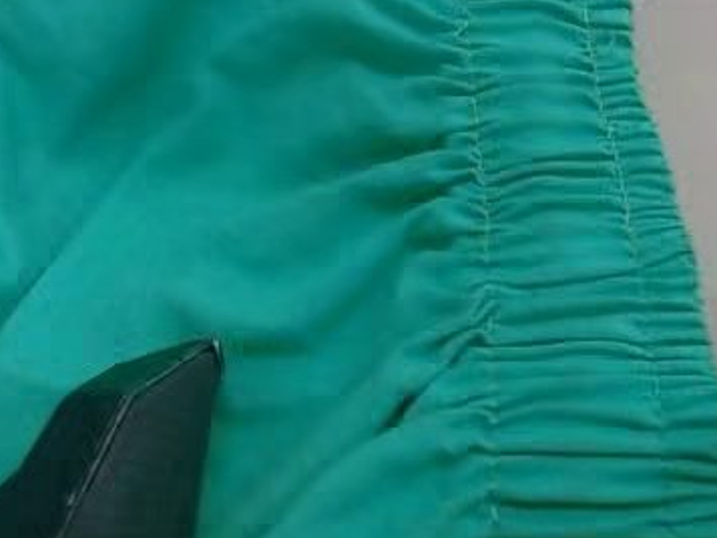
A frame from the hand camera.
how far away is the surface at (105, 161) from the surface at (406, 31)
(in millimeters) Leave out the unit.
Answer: 46
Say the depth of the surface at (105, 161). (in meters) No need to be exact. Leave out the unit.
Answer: 0.11
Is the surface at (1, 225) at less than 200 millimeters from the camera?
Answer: yep
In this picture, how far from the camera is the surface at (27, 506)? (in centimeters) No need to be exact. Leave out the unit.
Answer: 6
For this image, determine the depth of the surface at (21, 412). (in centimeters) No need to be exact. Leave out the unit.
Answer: 9
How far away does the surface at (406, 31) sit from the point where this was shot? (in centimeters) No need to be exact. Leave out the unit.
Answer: 11
